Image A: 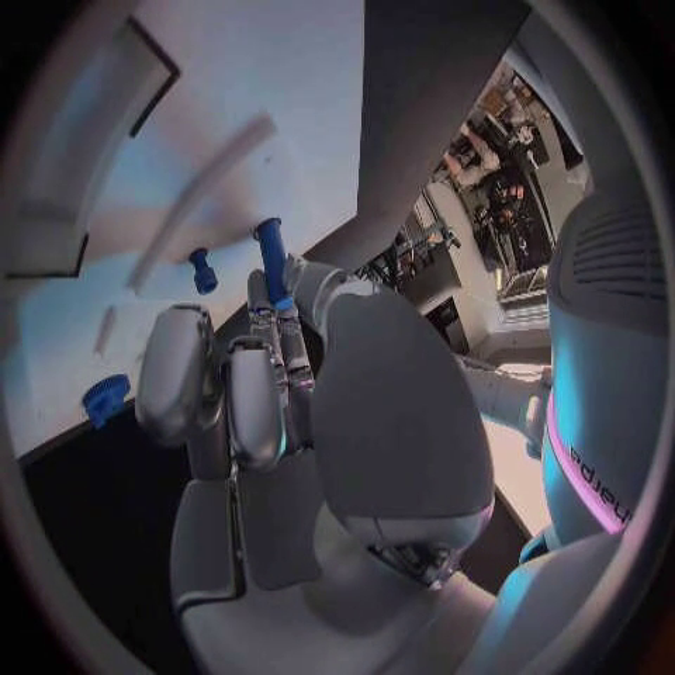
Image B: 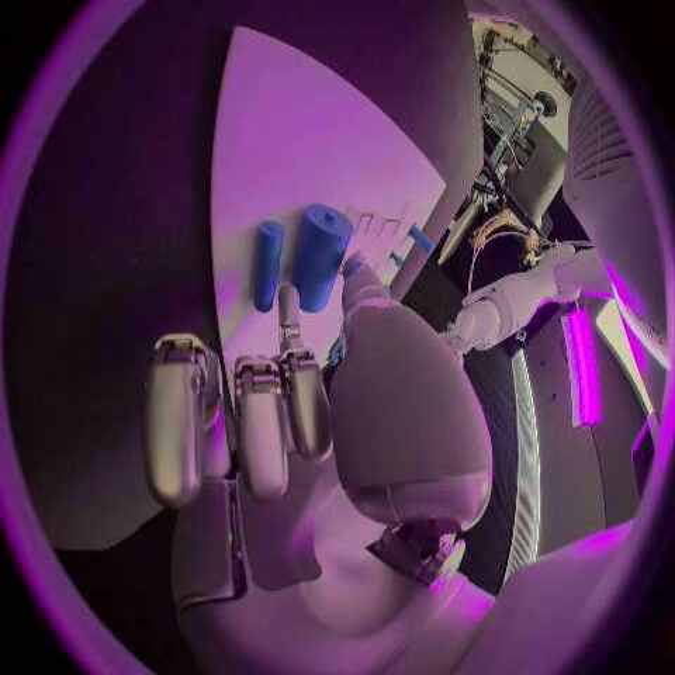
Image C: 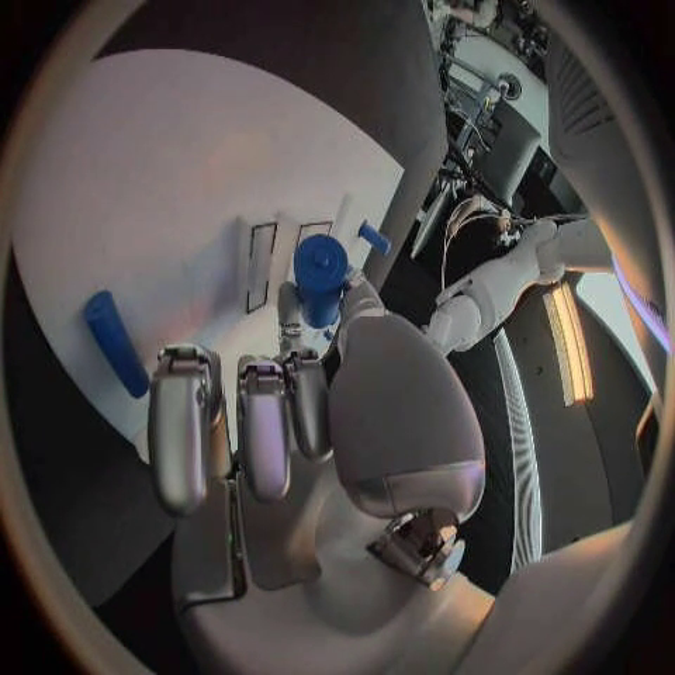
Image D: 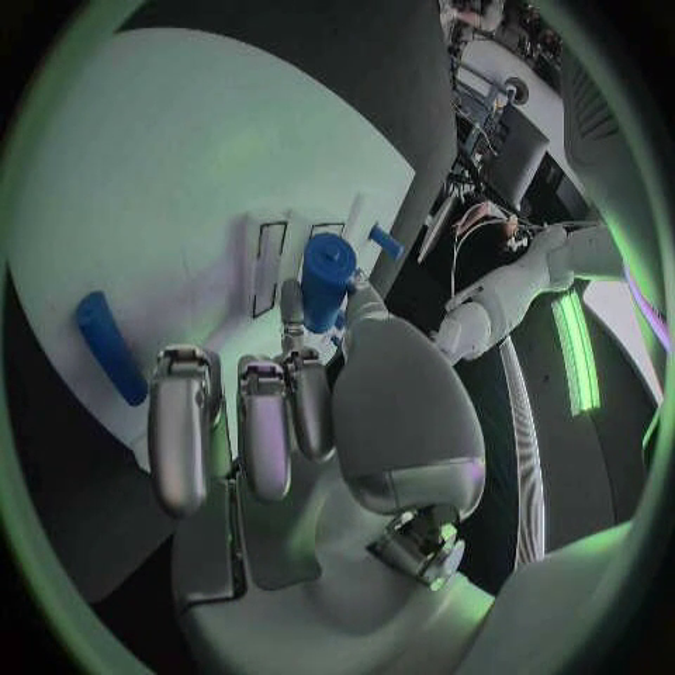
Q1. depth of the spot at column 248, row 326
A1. roughly 0.139 metres

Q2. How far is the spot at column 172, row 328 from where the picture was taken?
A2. roughly 0.080 metres

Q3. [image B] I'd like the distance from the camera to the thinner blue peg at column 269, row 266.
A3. roughly 0.101 metres

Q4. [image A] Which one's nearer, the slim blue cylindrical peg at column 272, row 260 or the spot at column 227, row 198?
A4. the spot at column 227, row 198

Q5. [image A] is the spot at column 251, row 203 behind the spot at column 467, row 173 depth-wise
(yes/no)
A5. no

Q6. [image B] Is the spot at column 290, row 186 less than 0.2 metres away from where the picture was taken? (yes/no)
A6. yes

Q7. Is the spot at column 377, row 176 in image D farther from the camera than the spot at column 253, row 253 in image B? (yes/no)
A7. yes

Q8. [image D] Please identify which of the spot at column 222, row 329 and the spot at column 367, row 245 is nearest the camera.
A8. the spot at column 222, row 329

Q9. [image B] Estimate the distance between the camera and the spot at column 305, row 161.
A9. roughly 0.088 metres

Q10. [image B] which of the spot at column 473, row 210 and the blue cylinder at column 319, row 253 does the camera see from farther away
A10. the spot at column 473, row 210

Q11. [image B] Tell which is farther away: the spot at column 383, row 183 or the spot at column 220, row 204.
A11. the spot at column 383, row 183

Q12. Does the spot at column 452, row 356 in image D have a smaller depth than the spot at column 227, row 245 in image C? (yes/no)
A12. no

